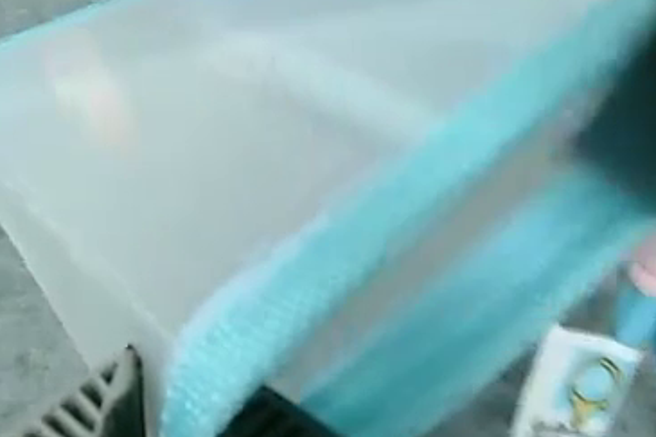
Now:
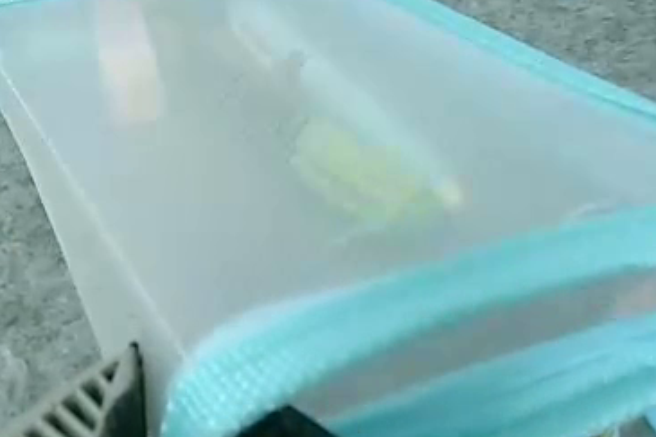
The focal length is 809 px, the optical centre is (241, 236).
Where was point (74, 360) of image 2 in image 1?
out of view
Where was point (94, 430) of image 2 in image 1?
on the gripper
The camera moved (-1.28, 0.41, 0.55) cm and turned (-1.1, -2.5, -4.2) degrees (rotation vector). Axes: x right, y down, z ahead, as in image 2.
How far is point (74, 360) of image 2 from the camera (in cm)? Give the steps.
In image 1: out of view, so can't triangulate
Estimated depth ≈ 19.9 cm
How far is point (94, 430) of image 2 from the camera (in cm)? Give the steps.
In image 1: it moves with the camera, so can't triangulate
Estimated depth ≈ 10.7 cm
